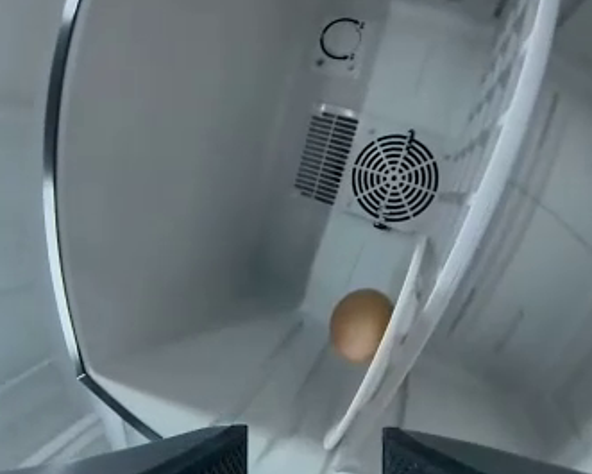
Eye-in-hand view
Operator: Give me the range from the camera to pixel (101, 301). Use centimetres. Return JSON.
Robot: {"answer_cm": 16.7}
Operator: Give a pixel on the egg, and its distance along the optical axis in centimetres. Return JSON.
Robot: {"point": [360, 324], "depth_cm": 14.7}
